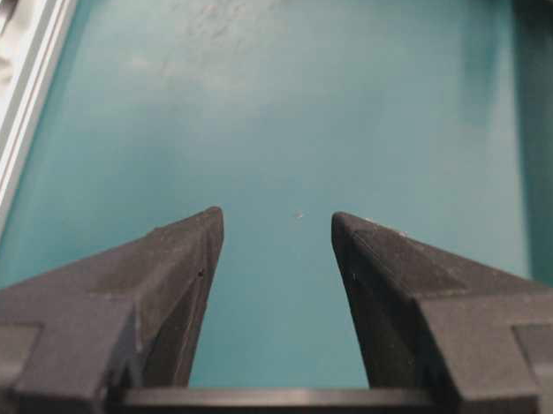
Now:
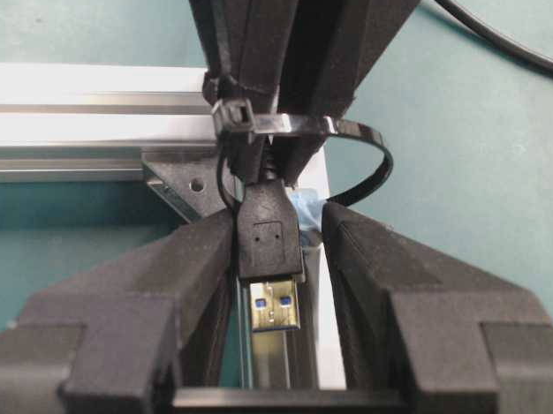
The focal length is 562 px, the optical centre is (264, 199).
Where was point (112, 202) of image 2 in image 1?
out of view
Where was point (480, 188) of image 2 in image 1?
out of view
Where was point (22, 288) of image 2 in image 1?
[418, 8]
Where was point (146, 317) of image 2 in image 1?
on the gripper
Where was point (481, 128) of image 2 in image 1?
out of view
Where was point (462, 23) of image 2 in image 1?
out of view
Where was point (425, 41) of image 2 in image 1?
out of view
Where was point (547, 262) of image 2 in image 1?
out of view
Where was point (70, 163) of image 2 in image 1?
out of view
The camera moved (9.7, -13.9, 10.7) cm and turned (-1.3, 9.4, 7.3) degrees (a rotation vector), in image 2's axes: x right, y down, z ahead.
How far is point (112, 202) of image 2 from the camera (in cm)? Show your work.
Match in image 1: out of view, so can't triangulate
Depth ≈ 19.9 cm
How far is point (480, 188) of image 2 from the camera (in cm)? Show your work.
Match in image 1: out of view, so can't triangulate
Depth ≈ 22.4 cm
